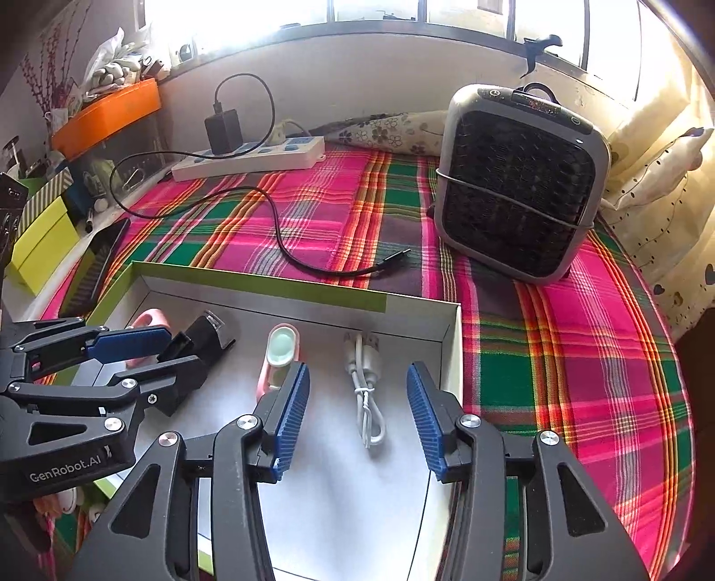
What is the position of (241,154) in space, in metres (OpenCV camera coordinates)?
(-0.162, -0.206, 0.328)

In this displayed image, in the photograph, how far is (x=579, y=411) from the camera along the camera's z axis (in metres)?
0.118

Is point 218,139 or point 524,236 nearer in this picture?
point 524,236

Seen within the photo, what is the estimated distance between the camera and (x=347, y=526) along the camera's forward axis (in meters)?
0.094

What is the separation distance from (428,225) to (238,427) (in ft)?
0.713

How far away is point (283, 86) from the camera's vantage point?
346mm

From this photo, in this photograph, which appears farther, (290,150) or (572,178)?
(290,150)

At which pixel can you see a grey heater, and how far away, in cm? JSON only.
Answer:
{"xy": [520, 180], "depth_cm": 13.7}

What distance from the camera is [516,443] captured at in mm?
69

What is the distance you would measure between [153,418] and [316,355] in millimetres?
113

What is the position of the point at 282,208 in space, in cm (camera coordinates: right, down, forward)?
(-7.4, -9.3, 26.1)

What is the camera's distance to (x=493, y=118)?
4.81 inches

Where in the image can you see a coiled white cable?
(367, 384)

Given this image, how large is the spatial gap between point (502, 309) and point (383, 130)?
30.6cm

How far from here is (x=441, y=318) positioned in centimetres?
13.9

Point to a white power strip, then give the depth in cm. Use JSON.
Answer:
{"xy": [250, 156], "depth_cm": 32.2}

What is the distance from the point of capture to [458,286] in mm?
186

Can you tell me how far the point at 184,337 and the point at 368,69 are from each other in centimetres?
43.0

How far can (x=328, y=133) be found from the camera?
382mm

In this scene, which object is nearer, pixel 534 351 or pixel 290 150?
pixel 534 351
